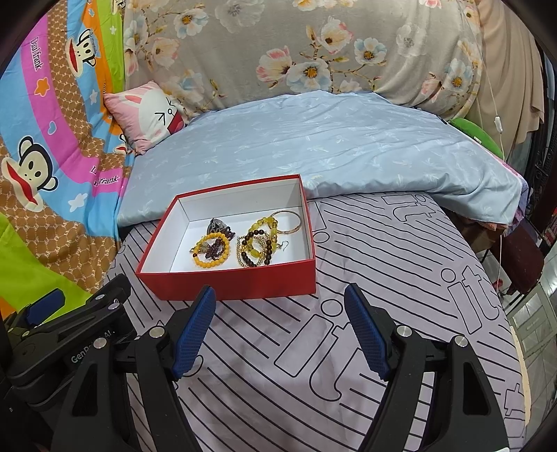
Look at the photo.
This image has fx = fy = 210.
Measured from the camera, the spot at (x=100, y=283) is 35.4 cm away.
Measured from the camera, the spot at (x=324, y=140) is 52.0 cm away.
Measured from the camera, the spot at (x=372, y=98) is 85.4 cm away.
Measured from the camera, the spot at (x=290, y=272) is 22.4 cm away.
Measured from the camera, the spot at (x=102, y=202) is 41.2 cm away.
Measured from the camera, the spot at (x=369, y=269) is 26.7 cm away.
